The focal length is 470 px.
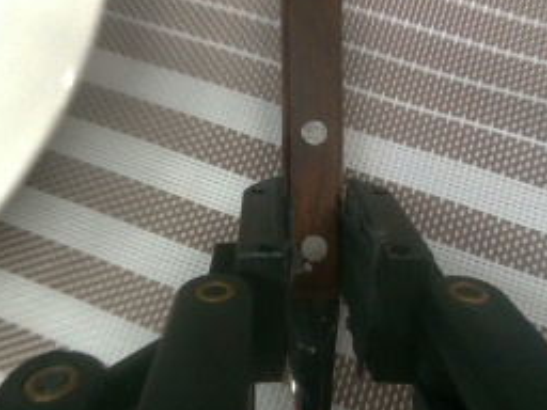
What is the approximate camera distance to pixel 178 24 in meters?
0.137

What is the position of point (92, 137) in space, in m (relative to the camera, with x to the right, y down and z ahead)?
(-0.050, -0.019, 0.128)

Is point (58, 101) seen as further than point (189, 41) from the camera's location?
No

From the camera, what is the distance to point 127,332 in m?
0.115

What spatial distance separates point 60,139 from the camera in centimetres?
12.8

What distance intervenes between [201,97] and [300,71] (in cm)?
5.2

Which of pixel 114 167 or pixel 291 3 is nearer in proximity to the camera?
pixel 291 3

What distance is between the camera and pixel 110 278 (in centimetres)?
11.8

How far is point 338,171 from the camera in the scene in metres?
0.087

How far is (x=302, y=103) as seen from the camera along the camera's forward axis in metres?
0.086

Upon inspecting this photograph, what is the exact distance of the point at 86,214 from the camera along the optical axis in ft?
0.403

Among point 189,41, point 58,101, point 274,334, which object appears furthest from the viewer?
point 189,41

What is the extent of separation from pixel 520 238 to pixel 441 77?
48 mm

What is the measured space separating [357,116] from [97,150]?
0.072 metres

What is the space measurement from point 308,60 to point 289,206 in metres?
0.027

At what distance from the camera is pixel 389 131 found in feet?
0.414

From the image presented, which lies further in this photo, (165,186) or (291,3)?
(165,186)

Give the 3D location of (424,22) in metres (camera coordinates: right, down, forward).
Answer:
(0.044, -0.054, 0.135)

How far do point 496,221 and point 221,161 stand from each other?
0.073 m

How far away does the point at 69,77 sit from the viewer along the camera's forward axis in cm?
9.4

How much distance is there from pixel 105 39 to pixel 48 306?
0.255 ft

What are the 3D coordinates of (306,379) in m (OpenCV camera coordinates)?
(0.007, 0.035, 0.094)

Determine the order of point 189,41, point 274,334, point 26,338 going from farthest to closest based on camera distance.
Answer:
point 189,41, point 26,338, point 274,334
